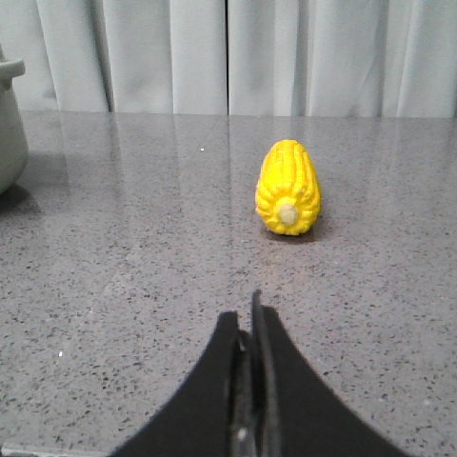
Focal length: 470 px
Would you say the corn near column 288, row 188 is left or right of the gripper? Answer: right
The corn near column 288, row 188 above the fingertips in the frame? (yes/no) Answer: yes
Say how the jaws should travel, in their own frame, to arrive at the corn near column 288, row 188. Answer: right by 3.1 cm; down by 2.8 cm; forward by 22.6 cm
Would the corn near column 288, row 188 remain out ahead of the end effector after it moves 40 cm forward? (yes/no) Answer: no
